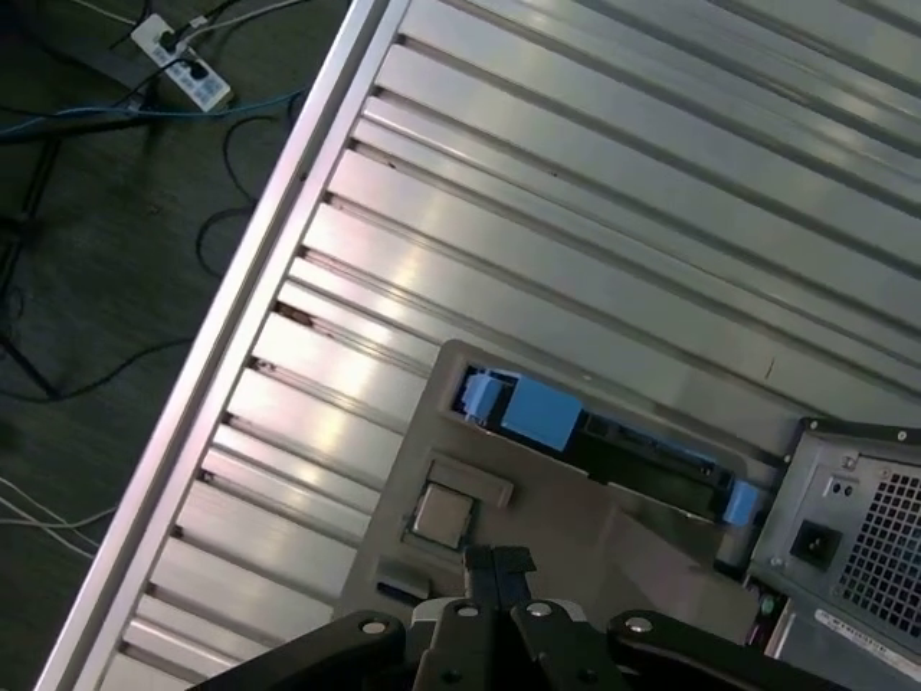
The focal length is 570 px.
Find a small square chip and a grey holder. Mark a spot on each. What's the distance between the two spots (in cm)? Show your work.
Small square chip: at (441, 514), depth: about 35.7 cm
Grey holder: at (576, 506), depth: about 36.8 cm
Offset in the image plane: about 8.7 cm
Depth offset = 36.8 - 35.7 = 1.1 cm
Distance = sqrt(offset in the image plane^2 + depth offset^2) = sqrt(8.7^2 + 1.1^2) = 8.8 cm
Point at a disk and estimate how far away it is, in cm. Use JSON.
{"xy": [649, 457], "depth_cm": 22.4}
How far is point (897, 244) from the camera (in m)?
0.390
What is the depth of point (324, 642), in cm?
10.3
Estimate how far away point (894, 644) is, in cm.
25.7
